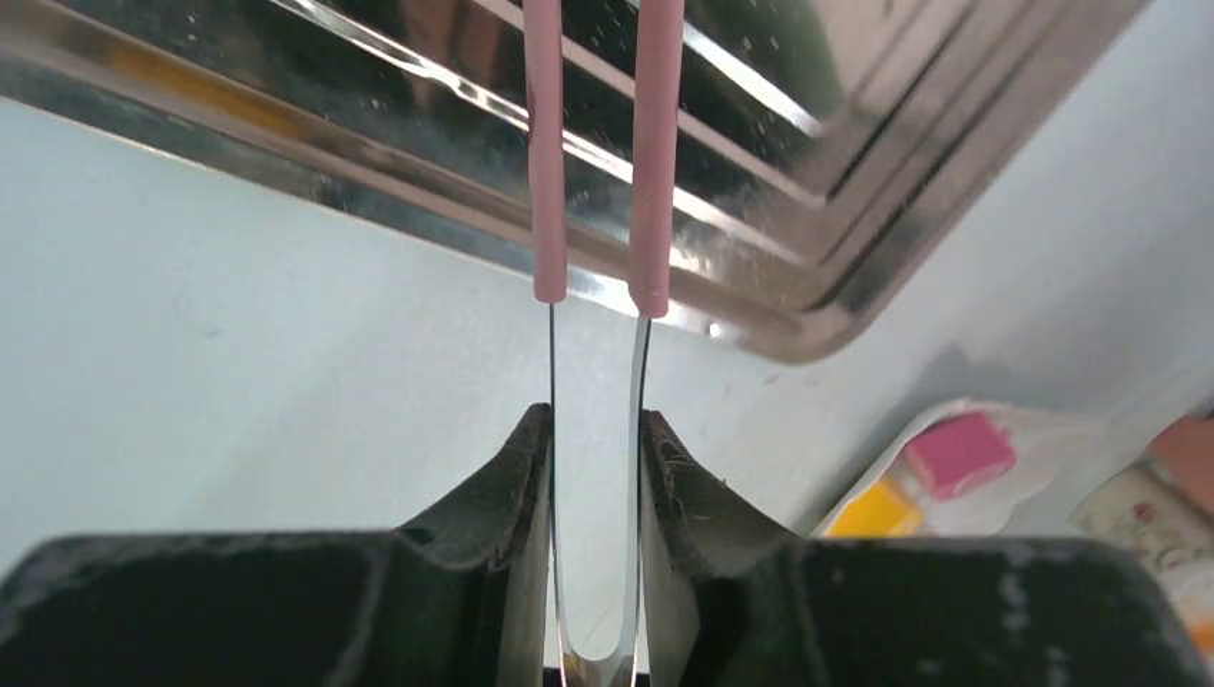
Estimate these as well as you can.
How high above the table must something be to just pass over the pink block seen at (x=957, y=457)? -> It reaches 43 mm.
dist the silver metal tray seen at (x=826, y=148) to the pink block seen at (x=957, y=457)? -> Straight line: 245 mm.
